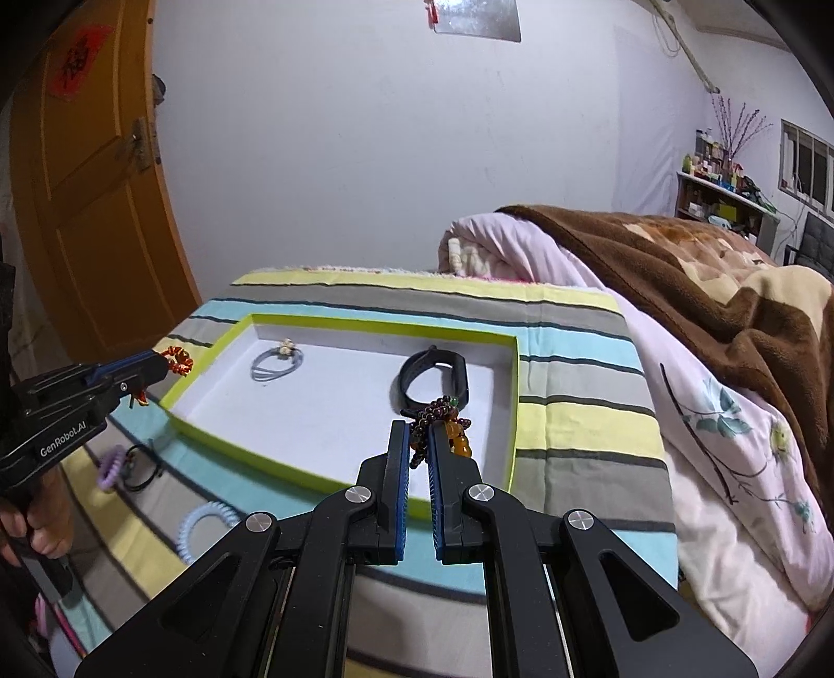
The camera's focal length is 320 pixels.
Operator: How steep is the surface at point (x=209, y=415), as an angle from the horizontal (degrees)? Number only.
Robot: 2
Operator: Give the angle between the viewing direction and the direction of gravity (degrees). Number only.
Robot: 54
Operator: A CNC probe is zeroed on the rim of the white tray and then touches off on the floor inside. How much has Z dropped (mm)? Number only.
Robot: 29
